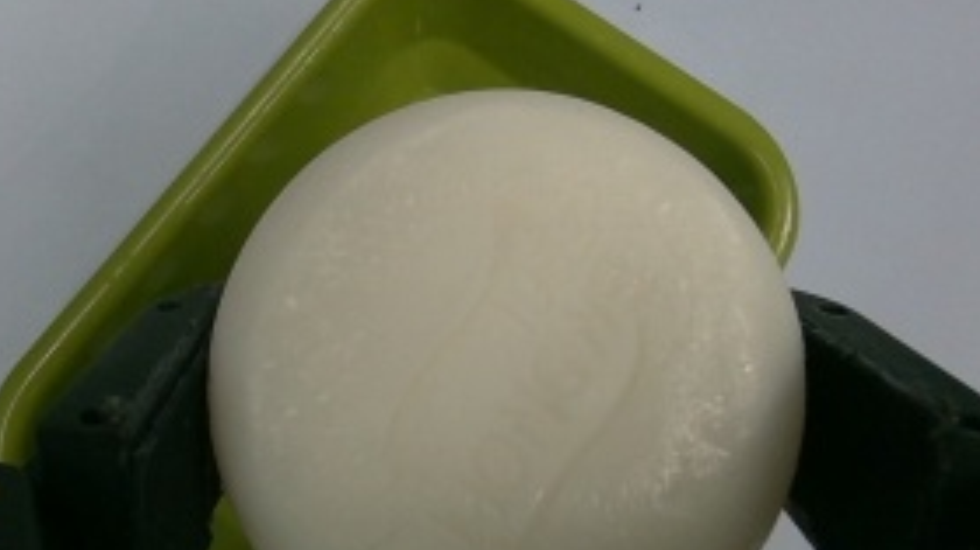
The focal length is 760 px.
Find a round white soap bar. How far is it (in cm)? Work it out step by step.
Pixel: (509, 394)
Endpoints: (211, 392), (799, 392)
Apparent size = 799 − 211 = 588 px
Actual size ≈ 6.0 cm
Depth = focal length × actual size ÷ apparent size = 760 × 6.0 ÷ 588 = 7.8 cm
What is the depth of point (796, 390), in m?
0.078
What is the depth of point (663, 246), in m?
0.076
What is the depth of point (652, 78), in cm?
14.0
